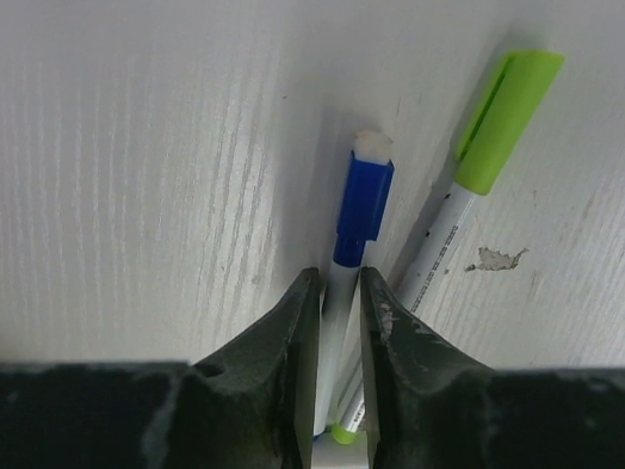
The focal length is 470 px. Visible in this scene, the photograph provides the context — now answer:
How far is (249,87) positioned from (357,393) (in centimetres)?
10.8

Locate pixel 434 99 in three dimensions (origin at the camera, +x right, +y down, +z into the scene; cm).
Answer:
(3.4, -3.8, 12.6)

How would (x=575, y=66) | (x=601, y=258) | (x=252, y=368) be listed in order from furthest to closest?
1. (x=601, y=258)
2. (x=575, y=66)
3. (x=252, y=368)

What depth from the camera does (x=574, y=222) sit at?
0.455ft

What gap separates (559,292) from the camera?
0.487 feet

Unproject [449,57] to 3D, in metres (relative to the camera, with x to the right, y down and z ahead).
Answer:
(0.037, -0.048, 0.122)

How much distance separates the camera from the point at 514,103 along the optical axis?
0.119 metres

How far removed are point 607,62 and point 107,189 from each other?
0.484 ft

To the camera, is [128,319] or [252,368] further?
[128,319]

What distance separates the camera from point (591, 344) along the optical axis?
0.156m

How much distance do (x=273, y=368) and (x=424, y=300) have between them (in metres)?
0.087

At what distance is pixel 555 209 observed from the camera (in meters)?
0.137

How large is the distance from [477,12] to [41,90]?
0.120 m

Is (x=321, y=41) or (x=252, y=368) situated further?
(x=321, y=41)

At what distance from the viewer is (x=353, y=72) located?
4.92 inches

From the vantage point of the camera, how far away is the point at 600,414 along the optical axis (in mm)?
31

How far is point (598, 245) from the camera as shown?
0.141 metres

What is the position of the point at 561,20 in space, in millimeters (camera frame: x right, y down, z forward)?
(67, -57, 117)

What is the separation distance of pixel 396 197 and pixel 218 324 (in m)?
0.072

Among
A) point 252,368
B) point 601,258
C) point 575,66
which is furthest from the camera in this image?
point 601,258

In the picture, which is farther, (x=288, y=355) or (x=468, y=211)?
(x=468, y=211)

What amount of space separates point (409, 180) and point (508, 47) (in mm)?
45

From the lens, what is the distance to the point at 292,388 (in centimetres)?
7.0
